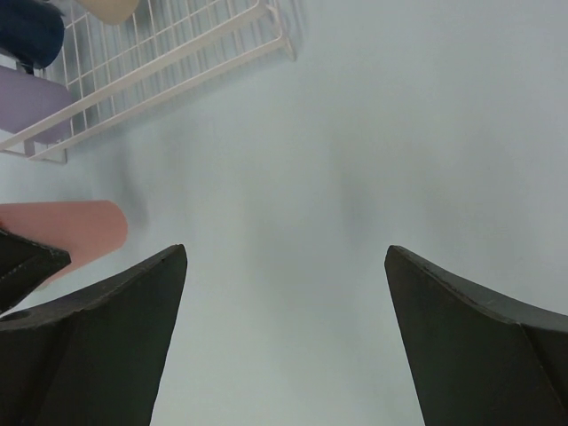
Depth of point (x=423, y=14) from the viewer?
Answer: 34.6 cm.
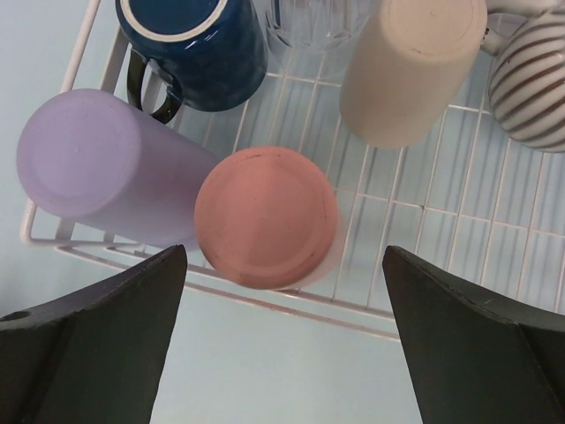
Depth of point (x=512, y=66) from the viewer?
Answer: 21.9 cm.
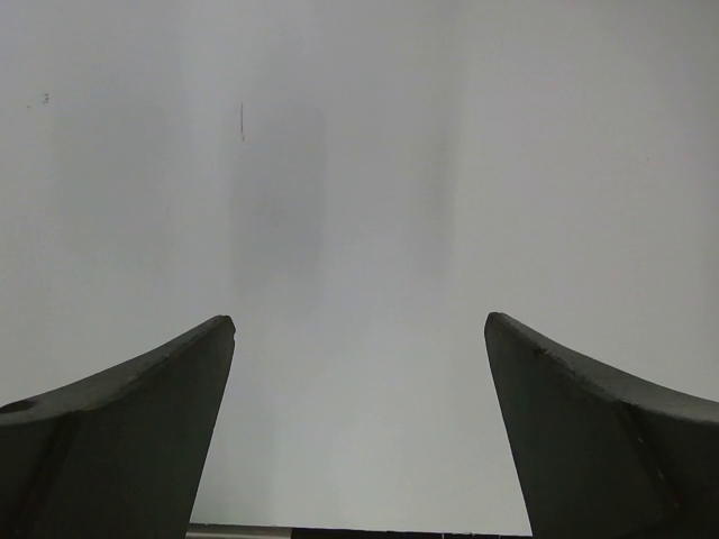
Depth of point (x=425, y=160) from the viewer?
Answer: 31.1 cm.
